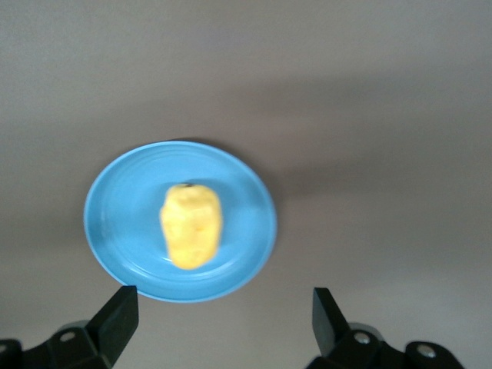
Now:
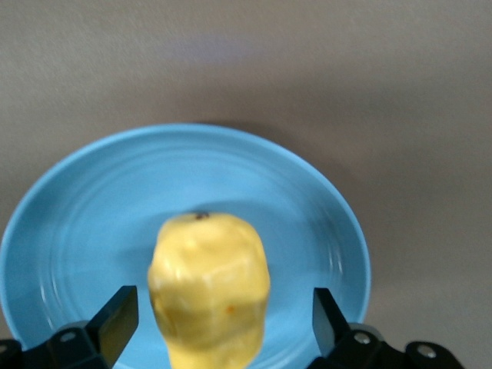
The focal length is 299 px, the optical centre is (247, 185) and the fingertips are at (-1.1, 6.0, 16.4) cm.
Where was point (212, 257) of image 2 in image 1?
[193, 204]
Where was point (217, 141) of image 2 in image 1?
[199, 149]
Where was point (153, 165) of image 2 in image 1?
[164, 158]
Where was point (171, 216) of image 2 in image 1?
[174, 184]
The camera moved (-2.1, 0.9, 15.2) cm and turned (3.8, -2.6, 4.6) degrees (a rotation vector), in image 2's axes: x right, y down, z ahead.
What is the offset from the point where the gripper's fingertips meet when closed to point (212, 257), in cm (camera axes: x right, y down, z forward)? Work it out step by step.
Match in image 1: (193, 204)
Lens distortion: small
Without the rotation = (193, 204) rotated by (-3.8, 2.6, -4.6) degrees = (209, 228)
Disparity in y = 228 - 257 = -29 px
Pixels from centre = 228 - 185 = 43 px
Depth = (focal length × move down - pixels from centre × move ahead) / disparity = (299 × 0.9 - 43 × 15.2) / (-29) = (269.1 - 653.6) / (-29) = -384.5 / (-29) = 13.3 cm
Right of the camera = (x - centre x) × depth / focal length = (212 - 247) × 13.3 / 299 = -1.6 cm
Down from the camera = (y - centre y) × depth / focal length = (257 - 185) × 13.3 / 299 = 3.2 cm
Offset = (right, down, depth) - fingertips = (-1.6, 3.2, 13.3) - (-1.1, 6.0, 16.4) = (-0.5, -2.8, -3.1) cm
Between the fingers? no
